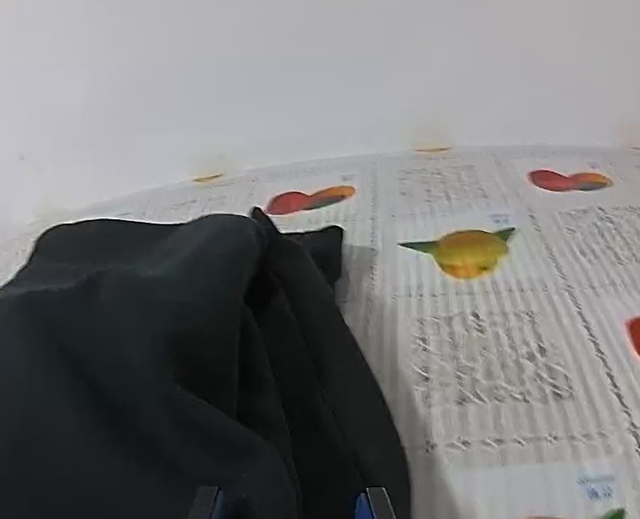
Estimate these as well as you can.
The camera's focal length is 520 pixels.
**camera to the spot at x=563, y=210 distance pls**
That's 390 millimeters.

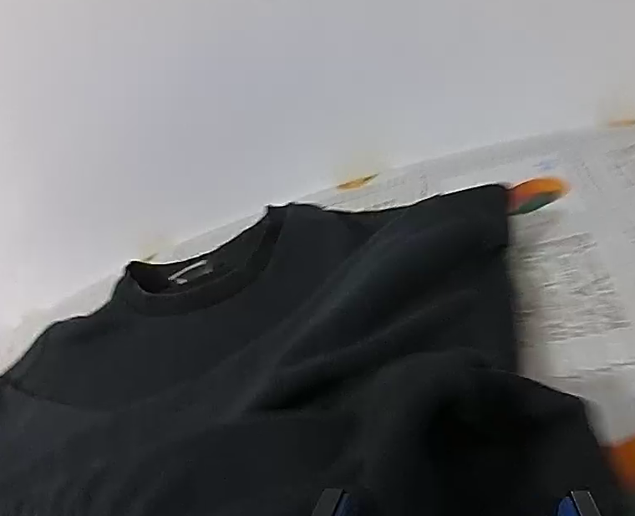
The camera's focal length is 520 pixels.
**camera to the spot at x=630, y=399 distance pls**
That's 180 millimeters.

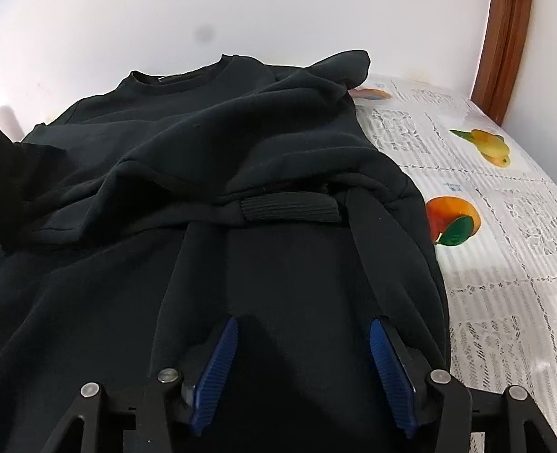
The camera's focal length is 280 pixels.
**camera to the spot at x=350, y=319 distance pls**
That's 113 millimeters.

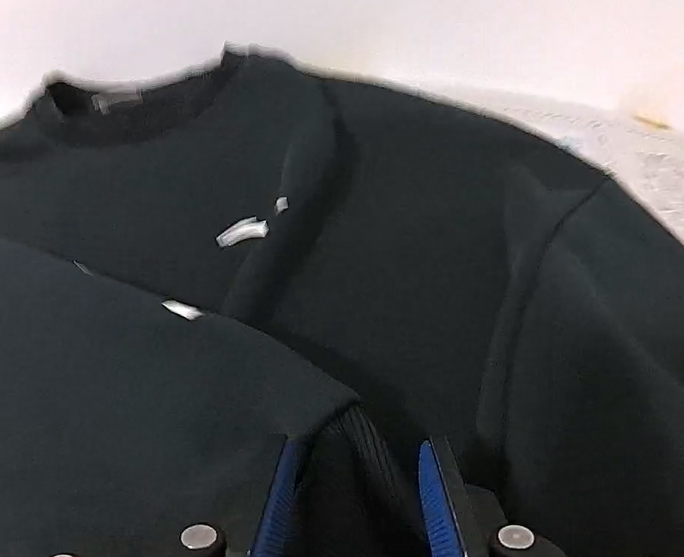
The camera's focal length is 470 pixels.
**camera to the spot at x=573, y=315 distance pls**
That's 160 millimeters.

